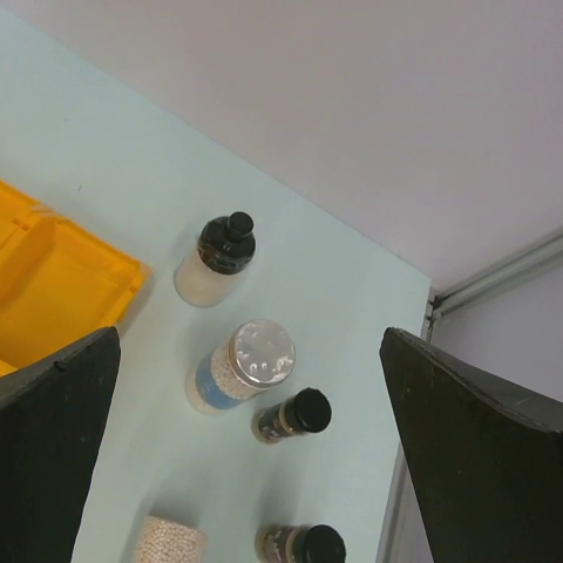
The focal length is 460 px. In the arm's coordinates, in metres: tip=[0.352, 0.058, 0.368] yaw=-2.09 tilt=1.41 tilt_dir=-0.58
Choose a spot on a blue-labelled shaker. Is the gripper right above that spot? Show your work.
Blue-labelled shaker: at (242, 365)
Going straight down, the gripper lands at: (109, 468)
Gap right in the image: about 0.077 m
Gap up in the image: about 0.066 m
Image right, in the arm's axes = (cos(yaw), sin(yaw)) = (cos(-2.09), sin(-2.09)) = (-0.496, -0.868)
Image up, in the arm's axes = (-sin(yaw), cos(yaw)) = (0.868, -0.496)
Move = gap right * image right + gap up * image up = 0.077 * (-0.496, -0.868) + 0.066 * (0.868, -0.496) = (0.019, -0.100) m
Goal = tip + move = (0.352, 0.058) + (0.019, -0.100) = (0.371, -0.042) m
Length of the move = sqrt(0.019^2 + (-0.100)^2) = 0.102 m
Lined up (within 0.02 m)? 0.102 >= 0.02, so no
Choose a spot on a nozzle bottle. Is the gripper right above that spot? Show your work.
Nozzle bottle: at (214, 262)
Going straight down, the gripper lands at: (109, 468)
Gap right in the image: about 0.061 m
Gap up in the image: about 0.185 m
Image right, in the arm's axes = (cos(yaw), sin(yaw)) = (cos(-2.09), sin(-2.09)) = (-0.496, -0.868)
Image up, in the arm's axes = (-sin(yaw), cos(yaw)) = (0.868, -0.496)
Move = gap right * image right + gap up * image up = 0.061 * (-0.496, -0.868) + 0.185 * (0.868, -0.496) = (0.130, -0.145) m
Goal = tip + move = (0.352, 0.058) + (0.130, -0.145) = (0.482, -0.087) m
Length of the move = sqrt(0.130^2 + (-0.145)^2) = 0.195 m
Lined up (within 0.02 m)? 0.195 >= 0.02, so no
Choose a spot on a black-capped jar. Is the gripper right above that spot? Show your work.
Black-capped jar: at (293, 415)
Going straight down, the gripper lands at: (109, 468)
Gap right in the image: about 0.148 m
Gap up in the image: about 0.042 m
Image right, in the arm's axes = (cos(yaw), sin(yaw)) = (cos(-2.09), sin(-2.09)) = (-0.496, -0.868)
Image up, in the arm's axes = (-sin(yaw), cos(yaw)) = (0.868, -0.496)
Move = gap right * image right + gap up * image up = 0.148 * (-0.496, -0.868) + 0.042 * (0.868, -0.496) = (-0.037, -0.149) m
Goal = tip + move = (0.352, 0.058) + (-0.037, -0.149) = (0.315, -0.091) m
Length of the move = sqrt((-0.037)^2 + (-0.149)^2) = 0.154 m
Lined up (within 0.02 m)? 0.154 >= 0.02, so no
